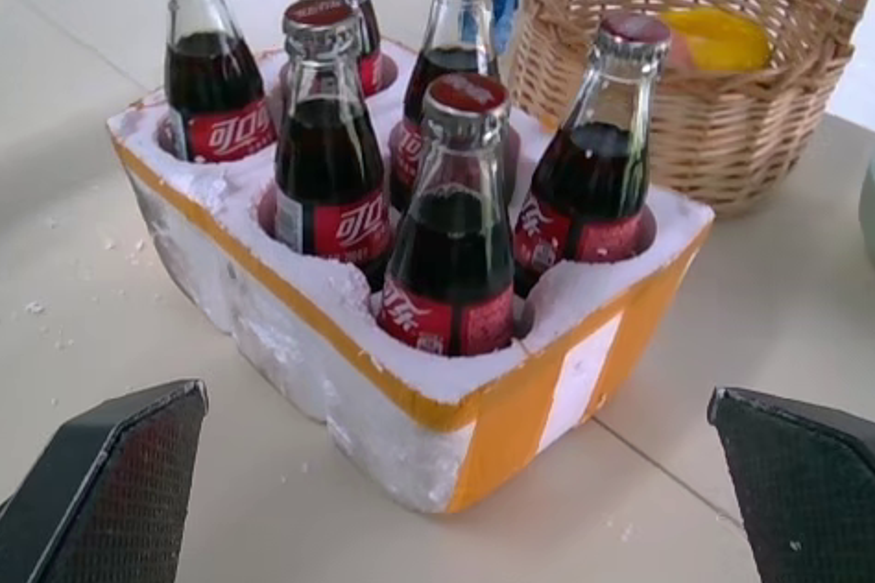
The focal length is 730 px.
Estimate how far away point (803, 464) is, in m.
0.080
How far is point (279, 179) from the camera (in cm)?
30.2
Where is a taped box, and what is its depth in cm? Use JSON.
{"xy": [442, 428], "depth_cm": 25.9}
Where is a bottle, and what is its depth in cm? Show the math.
Position in the image: (449, 275)
Endpoints: (445, 76), (445, 353)
Apparent span = 353 − 76 = 277 px
Physical span ≈ 9.7 cm
Distance = focal length × physical span / apparent span = 730 × 9.7 / 277 = 25.6 cm
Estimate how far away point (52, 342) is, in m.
0.410
